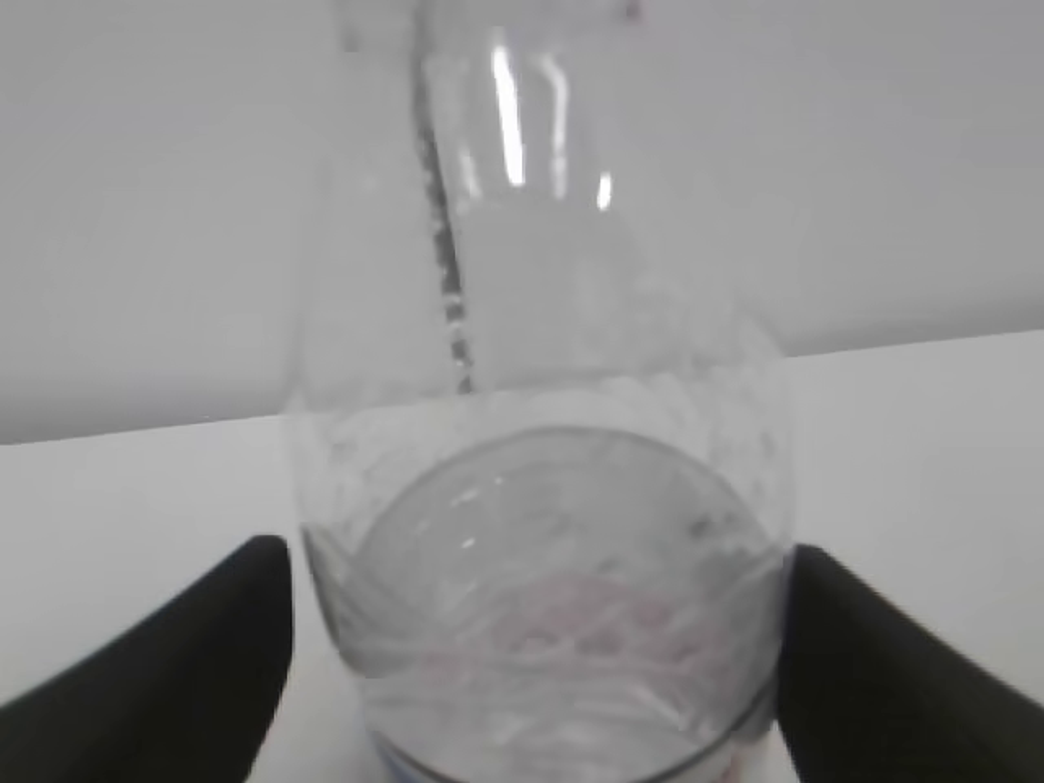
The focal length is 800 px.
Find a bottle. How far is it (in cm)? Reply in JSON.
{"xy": [581, 374], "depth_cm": 39.5}
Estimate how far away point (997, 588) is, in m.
0.260
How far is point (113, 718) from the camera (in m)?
0.073
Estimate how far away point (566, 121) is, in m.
0.338
